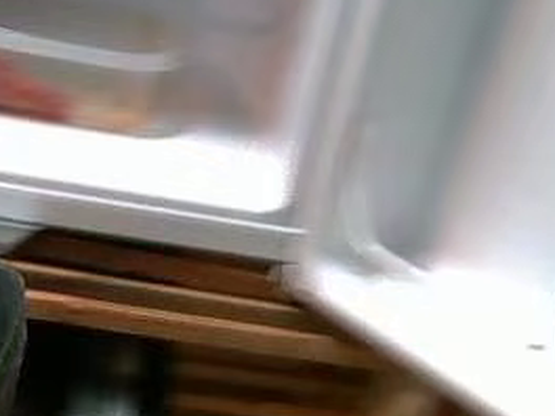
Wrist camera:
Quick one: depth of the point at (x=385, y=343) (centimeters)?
About 34.9 centimeters from the camera.
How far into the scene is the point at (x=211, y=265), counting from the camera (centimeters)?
Maybe 54.9 centimeters.
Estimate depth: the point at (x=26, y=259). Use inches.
20.8 inches, roughly.
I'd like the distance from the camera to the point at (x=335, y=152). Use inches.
It's roughly 15.6 inches from the lens.
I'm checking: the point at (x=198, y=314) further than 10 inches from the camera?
Yes.
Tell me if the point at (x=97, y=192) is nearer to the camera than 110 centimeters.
Yes.
